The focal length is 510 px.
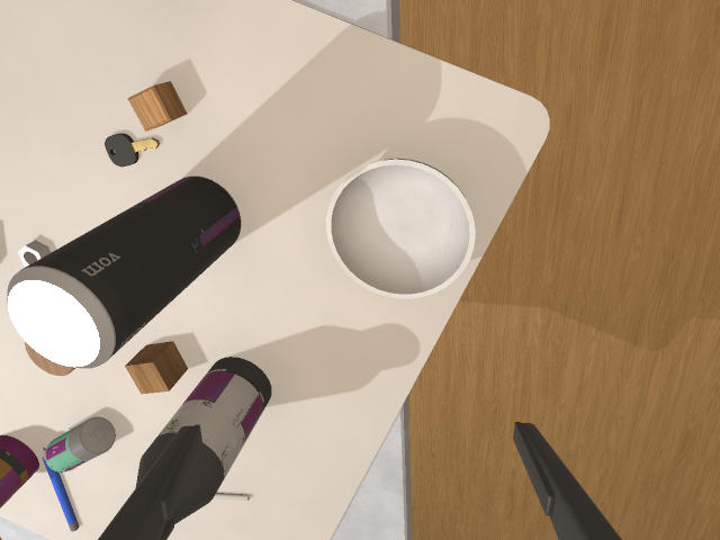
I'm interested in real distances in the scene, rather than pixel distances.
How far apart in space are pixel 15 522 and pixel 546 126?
714 millimetres

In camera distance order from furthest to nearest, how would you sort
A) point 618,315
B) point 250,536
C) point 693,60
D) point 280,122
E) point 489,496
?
1. point 489,496
2. point 618,315
3. point 693,60
4. point 250,536
5. point 280,122

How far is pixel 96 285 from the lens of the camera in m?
0.216

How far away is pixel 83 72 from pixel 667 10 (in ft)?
3.358

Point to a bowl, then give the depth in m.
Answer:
(401, 228), 0.303 m

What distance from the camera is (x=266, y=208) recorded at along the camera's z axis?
1.061ft

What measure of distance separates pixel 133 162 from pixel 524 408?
133.6cm

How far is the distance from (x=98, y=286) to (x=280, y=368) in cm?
18.8

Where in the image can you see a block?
(158,106)

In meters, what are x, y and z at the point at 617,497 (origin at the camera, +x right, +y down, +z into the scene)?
(0.755, 0.669, 1.493)

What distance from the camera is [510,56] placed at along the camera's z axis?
1.028 m

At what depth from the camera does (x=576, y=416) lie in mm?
1395

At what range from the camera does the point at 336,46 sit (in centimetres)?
26.8

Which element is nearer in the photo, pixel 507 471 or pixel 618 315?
pixel 618 315

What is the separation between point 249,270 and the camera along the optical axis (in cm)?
34.9

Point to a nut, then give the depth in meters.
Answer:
(33, 252), 0.376 meters

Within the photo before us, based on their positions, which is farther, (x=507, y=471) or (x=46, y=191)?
(x=507, y=471)

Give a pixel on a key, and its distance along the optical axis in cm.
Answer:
(127, 149), 32.3 cm

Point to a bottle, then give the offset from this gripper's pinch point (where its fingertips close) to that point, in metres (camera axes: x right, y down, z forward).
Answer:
(222, 426), offset (-0.091, 0.062, 0.205)

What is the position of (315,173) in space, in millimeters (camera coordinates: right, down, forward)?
(-27, -58, 304)

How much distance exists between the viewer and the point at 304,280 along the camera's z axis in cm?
34.2

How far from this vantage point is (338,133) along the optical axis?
0.289 metres

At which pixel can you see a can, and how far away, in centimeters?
(122, 272), 22.9 centimeters
